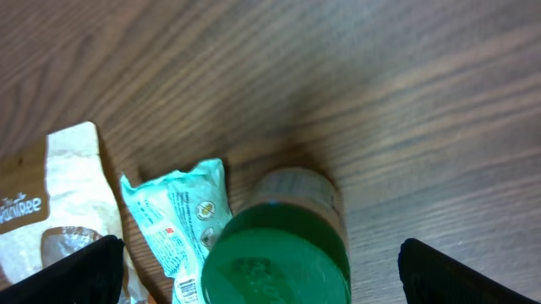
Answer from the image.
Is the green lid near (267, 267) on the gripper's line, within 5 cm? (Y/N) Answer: Y
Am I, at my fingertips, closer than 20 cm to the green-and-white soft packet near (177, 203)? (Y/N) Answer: Y
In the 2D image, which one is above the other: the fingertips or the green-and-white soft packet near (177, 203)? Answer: the green-and-white soft packet near (177, 203)
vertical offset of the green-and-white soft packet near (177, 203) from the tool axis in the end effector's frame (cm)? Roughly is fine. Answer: 3 cm down
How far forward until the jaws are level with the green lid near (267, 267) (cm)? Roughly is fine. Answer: ~1 cm
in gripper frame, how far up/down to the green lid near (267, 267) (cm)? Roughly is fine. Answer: 2 cm down
